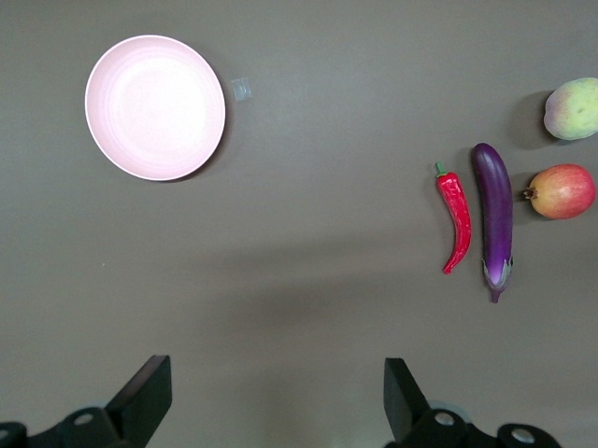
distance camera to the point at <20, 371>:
23.9 inches
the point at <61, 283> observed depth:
22.8 inches
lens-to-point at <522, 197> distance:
22.0 inches
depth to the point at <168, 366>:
6.2 inches
